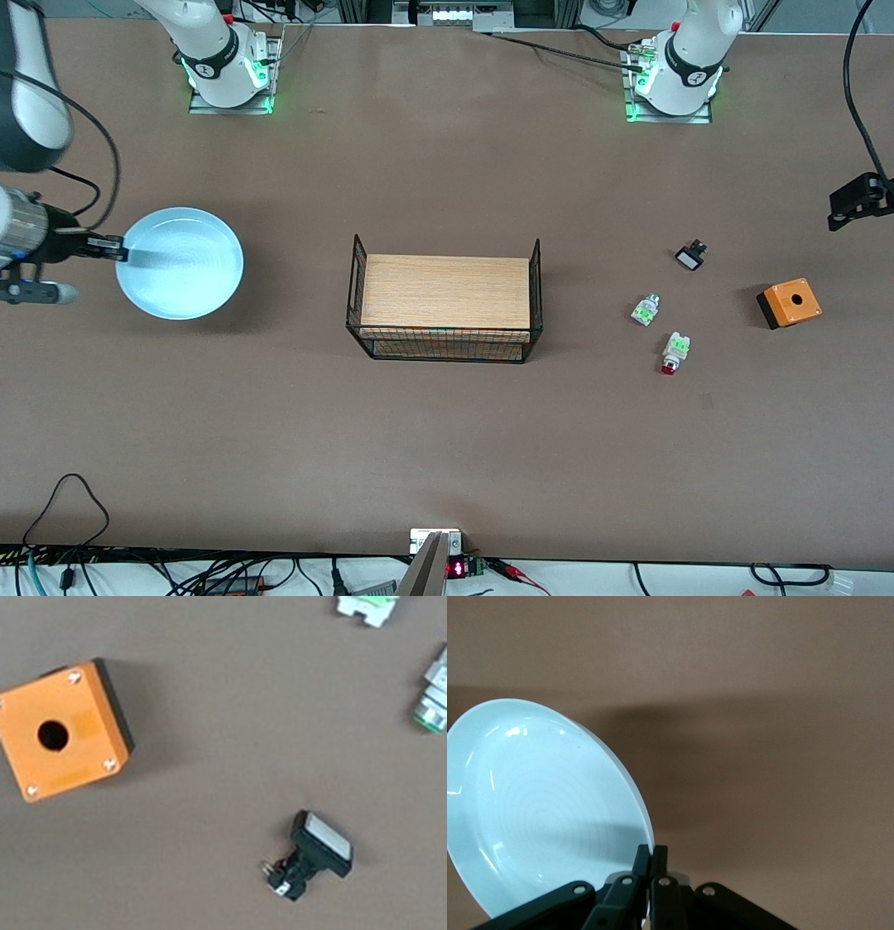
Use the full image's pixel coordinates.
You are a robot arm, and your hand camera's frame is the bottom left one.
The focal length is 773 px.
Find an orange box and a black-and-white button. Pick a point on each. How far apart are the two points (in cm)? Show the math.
Orange box: pixel (56, 732), depth ≈ 52.9 cm
Black-and-white button: pixel (315, 853), depth ≈ 55.8 cm
Difference in the image plane ≈ 20.2 cm
Depth difference = 55.8 − 52.9 = 2.9 cm
Straight-line distance = √(difference in the image plane² + depth difference²) = √(20.2² + 2.9²) = 20.4 cm
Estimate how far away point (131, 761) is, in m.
0.586
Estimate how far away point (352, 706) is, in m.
0.573
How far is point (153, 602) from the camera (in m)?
0.568
